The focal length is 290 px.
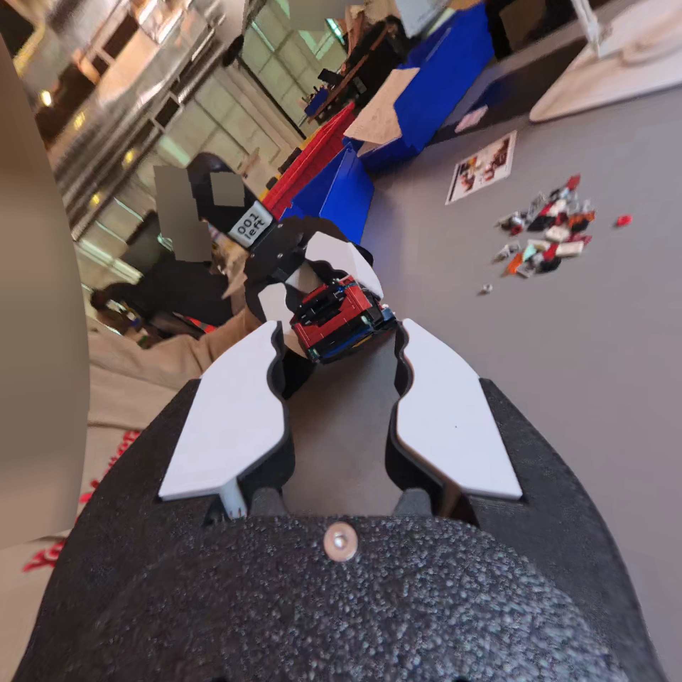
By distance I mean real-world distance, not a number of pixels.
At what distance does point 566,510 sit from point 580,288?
21.4 cm

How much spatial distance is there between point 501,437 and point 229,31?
7.529 meters

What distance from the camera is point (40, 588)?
6.56 inches

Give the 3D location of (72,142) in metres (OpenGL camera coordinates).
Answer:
(-3.871, 2.863, -4.122)

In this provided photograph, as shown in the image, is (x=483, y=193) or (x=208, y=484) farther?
(x=483, y=193)

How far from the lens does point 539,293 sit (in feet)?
0.758

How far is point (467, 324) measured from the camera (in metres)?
0.264

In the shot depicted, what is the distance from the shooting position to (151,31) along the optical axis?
4.052 meters

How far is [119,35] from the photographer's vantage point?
157.65 inches

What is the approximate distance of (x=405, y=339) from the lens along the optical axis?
11.2cm

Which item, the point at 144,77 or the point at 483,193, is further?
the point at 144,77

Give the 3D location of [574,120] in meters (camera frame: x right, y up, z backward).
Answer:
(0.255, 0.240, -0.312)

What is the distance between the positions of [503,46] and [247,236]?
262.4 cm

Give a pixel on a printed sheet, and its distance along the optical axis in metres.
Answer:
(481, 168), 0.390 metres

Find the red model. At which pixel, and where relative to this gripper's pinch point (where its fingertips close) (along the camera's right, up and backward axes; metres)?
[332, 317], offset (-0.005, 0.005, -0.018)

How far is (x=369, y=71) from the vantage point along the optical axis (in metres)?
2.939

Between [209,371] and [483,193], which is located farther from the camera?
[483,193]

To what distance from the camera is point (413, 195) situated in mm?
492

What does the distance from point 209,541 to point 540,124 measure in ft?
1.648
